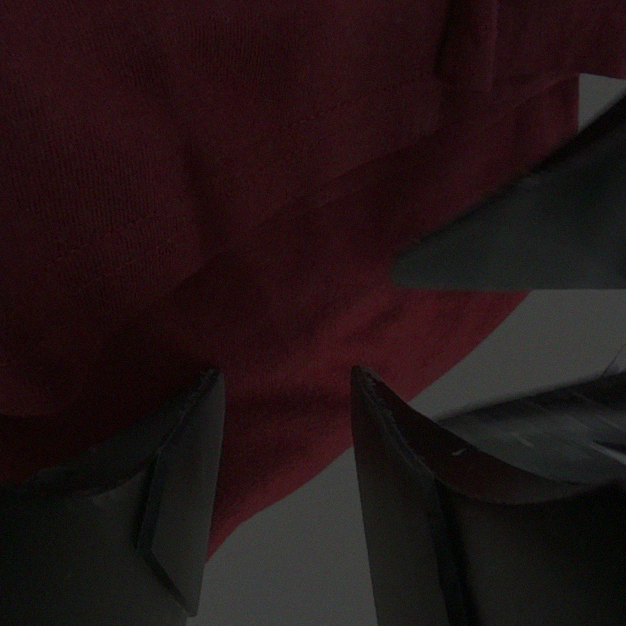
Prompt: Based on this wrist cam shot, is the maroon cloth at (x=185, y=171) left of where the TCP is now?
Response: Yes.

